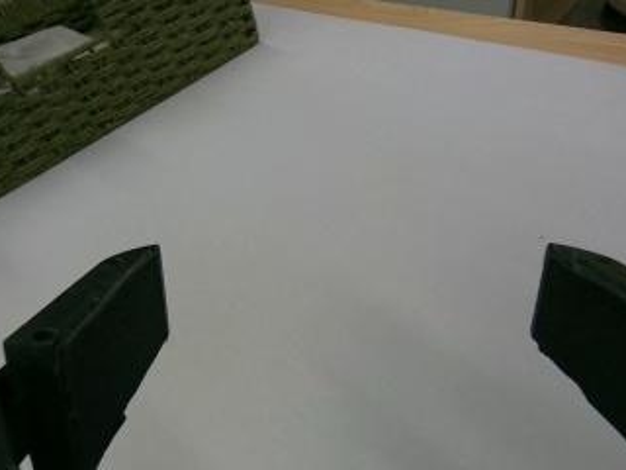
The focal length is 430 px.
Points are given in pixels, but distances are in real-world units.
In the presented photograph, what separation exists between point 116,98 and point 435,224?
299mm

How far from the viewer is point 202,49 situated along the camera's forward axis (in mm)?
413

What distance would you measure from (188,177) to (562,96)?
280 mm

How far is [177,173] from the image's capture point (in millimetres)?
324

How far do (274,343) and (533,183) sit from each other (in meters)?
0.179

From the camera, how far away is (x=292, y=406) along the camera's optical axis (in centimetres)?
18.9

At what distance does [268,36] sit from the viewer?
1.541ft

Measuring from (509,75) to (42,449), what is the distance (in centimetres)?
37.2

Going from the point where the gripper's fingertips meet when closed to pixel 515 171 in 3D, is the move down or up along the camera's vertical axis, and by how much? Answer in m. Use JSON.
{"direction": "up", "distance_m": 0.046}

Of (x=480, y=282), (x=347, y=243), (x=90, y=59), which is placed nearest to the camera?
(x=480, y=282)

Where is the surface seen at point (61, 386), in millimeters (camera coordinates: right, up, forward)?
(-36, -22, 60)

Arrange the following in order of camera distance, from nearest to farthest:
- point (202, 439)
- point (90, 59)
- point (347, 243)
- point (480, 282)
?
1. point (202, 439)
2. point (480, 282)
3. point (347, 243)
4. point (90, 59)

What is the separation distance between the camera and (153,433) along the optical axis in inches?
7.52

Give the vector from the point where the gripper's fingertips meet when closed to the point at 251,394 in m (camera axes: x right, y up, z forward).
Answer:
(-0.037, -0.067, 0.084)

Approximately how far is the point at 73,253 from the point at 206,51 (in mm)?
240

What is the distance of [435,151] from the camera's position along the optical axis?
28.9 centimetres

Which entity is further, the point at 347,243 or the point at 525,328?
the point at 347,243

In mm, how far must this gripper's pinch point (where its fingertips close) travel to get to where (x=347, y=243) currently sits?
135

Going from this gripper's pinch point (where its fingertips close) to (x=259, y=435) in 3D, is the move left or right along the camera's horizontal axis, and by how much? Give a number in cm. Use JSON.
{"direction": "left", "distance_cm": 3.1}

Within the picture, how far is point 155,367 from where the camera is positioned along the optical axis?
21.2cm

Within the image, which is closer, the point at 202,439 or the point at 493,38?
the point at 202,439

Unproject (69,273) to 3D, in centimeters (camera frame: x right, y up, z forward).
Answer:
(-15.6, -2.4, 27.0)

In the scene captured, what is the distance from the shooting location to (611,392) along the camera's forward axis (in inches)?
3.02

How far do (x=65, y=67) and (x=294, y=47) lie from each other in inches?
8.40

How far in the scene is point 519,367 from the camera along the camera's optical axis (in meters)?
0.184

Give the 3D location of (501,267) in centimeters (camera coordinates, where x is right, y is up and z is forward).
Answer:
(9.7, -1.7, 21.9)

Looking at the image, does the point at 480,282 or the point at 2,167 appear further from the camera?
the point at 2,167
